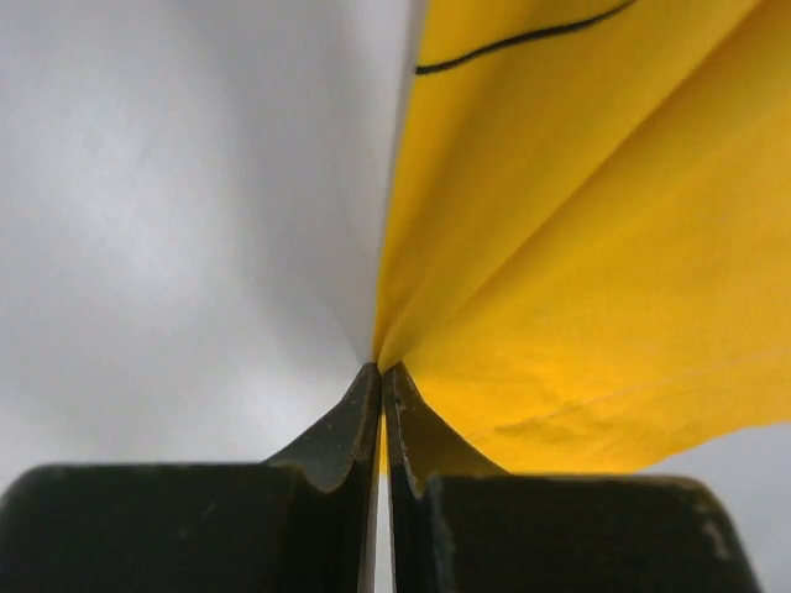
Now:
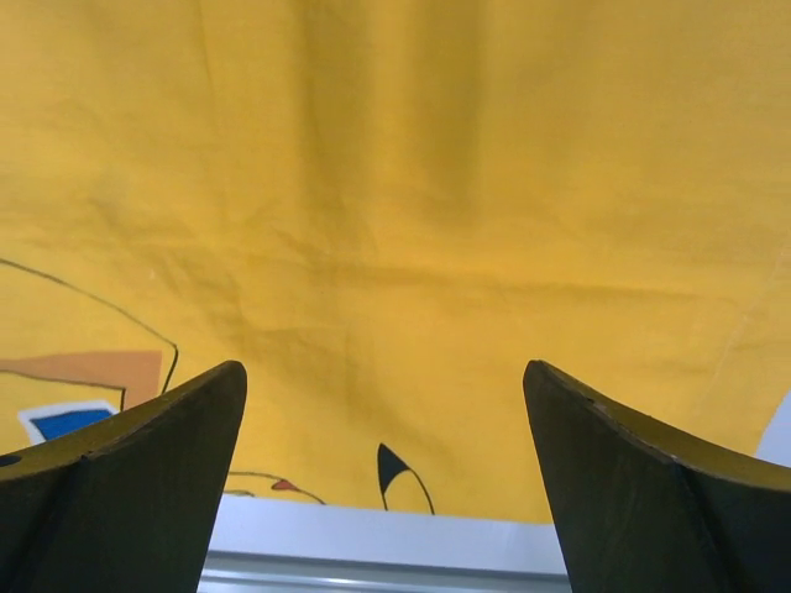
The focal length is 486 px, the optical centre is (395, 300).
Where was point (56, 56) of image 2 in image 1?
out of view
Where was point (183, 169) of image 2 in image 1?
out of view
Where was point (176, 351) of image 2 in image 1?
out of view
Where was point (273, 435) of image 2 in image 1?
out of view
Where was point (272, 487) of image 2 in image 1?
out of view
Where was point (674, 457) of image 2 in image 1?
on the gripper
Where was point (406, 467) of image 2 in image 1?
out of view
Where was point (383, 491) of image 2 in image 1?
out of view
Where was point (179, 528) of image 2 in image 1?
on the gripper
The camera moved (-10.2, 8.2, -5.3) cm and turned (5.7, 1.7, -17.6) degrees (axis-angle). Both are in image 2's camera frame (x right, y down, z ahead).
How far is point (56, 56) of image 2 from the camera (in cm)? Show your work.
Same point in image 1: out of view, so can't triangulate
Depth ≈ 18.9 cm
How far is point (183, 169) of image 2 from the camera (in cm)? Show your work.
Same point in image 1: out of view, so can't triangulate
Depth ≈ 21.1 cm
